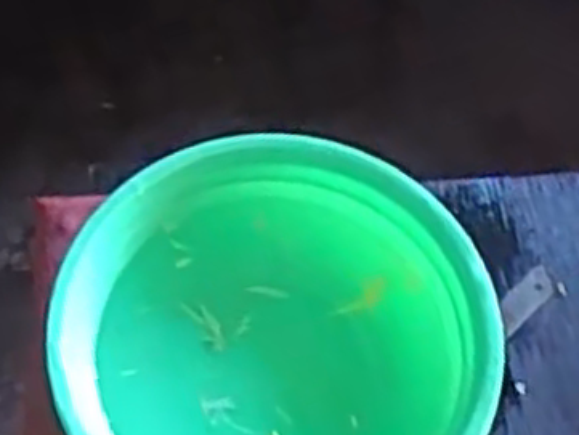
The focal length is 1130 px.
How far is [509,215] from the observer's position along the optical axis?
731mm

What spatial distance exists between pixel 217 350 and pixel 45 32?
3.458 ft

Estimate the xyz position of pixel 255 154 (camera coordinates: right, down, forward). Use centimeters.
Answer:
(-2.0, -3.6, 65.2)

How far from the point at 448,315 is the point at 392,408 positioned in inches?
2.36

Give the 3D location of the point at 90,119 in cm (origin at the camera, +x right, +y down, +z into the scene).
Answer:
(-29.9, -14.7, 168.2)

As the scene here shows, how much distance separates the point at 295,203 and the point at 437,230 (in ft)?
0.272

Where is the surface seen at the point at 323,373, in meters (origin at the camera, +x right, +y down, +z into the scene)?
(0.019, 0.088, 0.644)

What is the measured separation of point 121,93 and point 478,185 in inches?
39.91

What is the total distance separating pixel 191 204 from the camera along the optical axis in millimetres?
656

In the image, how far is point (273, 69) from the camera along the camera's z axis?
166.0 centimetres

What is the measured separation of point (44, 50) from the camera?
5.300ft

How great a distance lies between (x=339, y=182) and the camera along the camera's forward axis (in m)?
0.652

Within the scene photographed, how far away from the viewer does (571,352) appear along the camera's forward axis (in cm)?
69.0

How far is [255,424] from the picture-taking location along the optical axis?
637mm

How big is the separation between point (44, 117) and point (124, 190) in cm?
109.1

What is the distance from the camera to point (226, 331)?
654 mm

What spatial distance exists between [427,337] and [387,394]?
0.126 feet

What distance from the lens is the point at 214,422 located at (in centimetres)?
63.5
